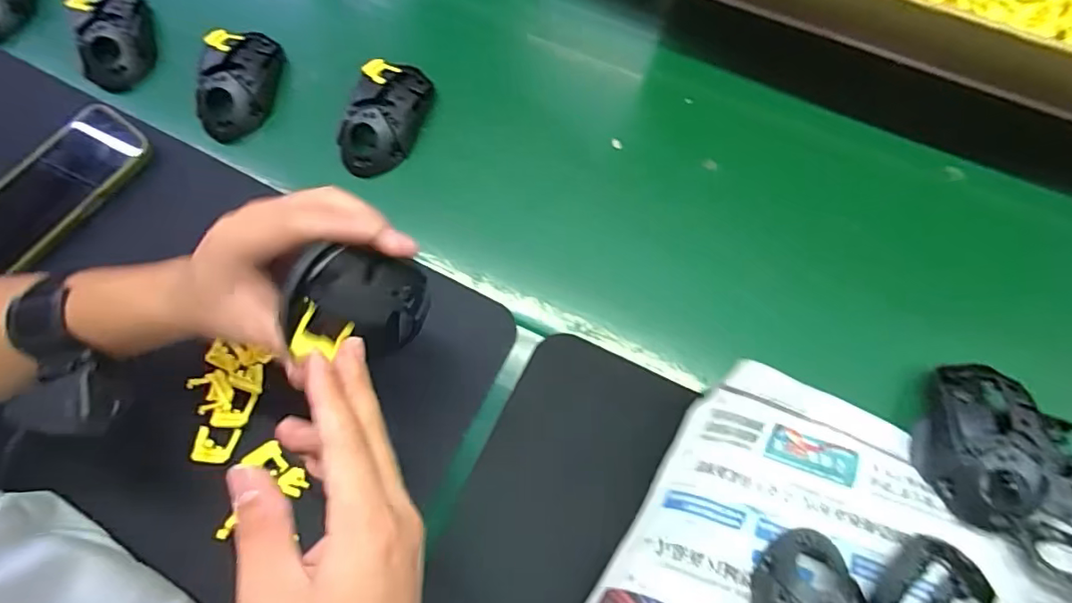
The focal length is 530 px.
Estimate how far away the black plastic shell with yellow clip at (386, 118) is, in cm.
48.6
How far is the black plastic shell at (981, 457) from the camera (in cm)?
37.0
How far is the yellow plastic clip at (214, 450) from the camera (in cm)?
39.6
